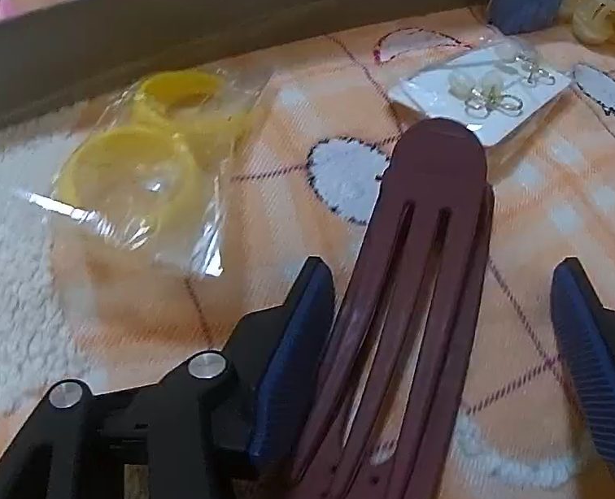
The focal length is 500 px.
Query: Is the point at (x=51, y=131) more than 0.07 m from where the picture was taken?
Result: Yes.
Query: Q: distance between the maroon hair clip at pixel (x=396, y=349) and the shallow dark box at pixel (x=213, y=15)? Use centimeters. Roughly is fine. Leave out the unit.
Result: 12
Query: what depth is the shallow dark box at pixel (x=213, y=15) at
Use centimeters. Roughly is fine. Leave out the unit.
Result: 15
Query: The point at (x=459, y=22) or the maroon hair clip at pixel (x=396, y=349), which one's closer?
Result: maroon hair clip at pixel (x=396, y=349)
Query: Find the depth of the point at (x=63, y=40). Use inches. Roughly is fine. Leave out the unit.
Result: 5
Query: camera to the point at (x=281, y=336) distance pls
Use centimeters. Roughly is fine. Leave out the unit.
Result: 9
